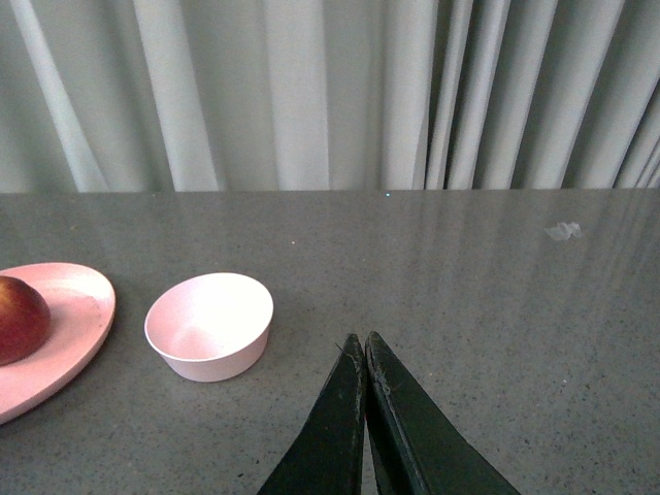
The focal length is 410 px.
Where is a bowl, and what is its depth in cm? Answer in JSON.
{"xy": [207, 325], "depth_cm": 42.8}
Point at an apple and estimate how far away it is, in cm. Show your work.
Location: (24, 306)
Edges: (25, 283), (25, 356)
Size in the image = 356 - 283 = 73 px
Actual size ~ 6.9 cm
Distance from the camera = focal length * actual size / size in the image = 410 * 6.9 / 73 = 38.8 cm
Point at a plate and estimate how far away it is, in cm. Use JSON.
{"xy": [78, 294], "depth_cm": 46.9}
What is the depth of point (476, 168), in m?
0.694
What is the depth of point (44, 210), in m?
0.656
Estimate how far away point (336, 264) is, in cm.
52.8
